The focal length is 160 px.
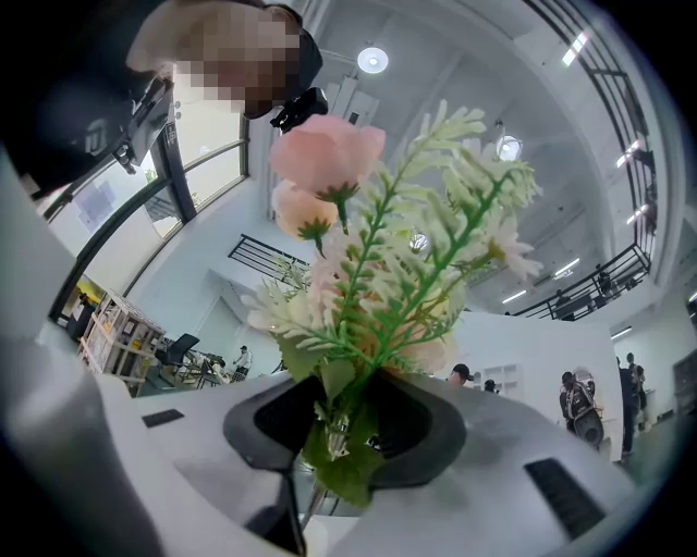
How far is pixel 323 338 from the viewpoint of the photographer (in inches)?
3.48

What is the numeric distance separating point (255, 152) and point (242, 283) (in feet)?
9.500

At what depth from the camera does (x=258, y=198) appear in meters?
3.664

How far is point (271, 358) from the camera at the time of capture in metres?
4.612

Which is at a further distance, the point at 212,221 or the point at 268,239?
the point at 268,239

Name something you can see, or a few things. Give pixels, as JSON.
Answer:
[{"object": "bouquet", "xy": [370, 273]}]

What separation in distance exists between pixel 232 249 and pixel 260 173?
1.952m

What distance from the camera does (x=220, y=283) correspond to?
11.527 feet

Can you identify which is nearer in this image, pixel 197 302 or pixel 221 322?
pixel 197 302

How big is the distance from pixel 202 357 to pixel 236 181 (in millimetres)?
4304

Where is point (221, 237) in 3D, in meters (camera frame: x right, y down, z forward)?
(-2.770, -0.962, 3.010)

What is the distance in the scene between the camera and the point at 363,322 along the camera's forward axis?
9.2 cm

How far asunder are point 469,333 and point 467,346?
0.904ft

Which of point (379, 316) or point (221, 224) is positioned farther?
point (221, 224)

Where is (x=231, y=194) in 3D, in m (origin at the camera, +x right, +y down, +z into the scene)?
(-2.488, -1.864, 2.821)

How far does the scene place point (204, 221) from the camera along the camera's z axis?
237.9 centimetres

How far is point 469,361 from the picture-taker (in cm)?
253.8

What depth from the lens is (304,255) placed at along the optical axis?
154.29 inches
